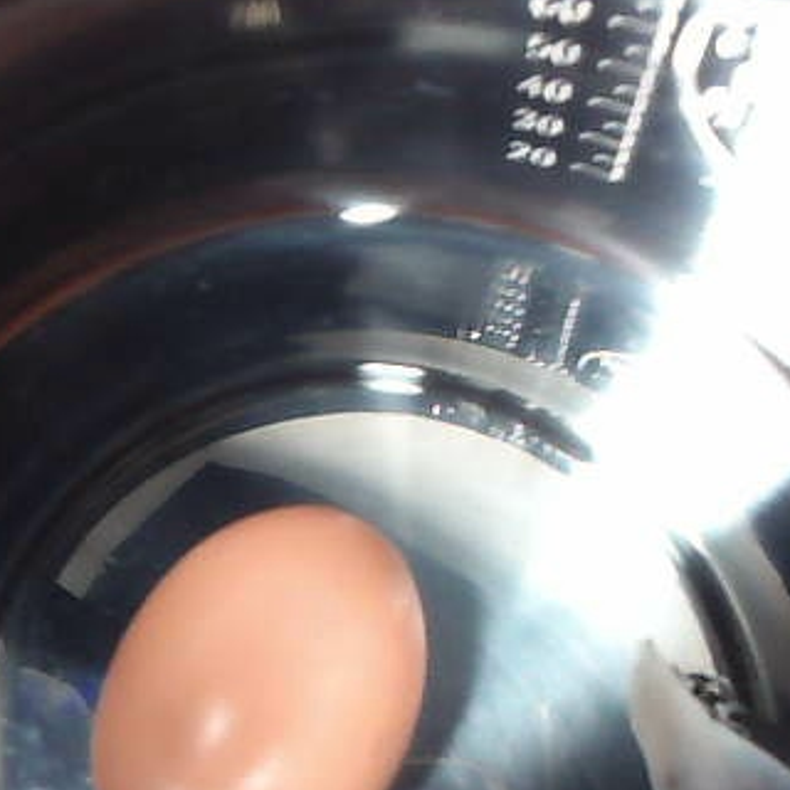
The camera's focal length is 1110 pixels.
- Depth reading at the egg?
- 5.6 inches
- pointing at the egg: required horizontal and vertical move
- Left by 0.0 inches and down by 0.2 inches
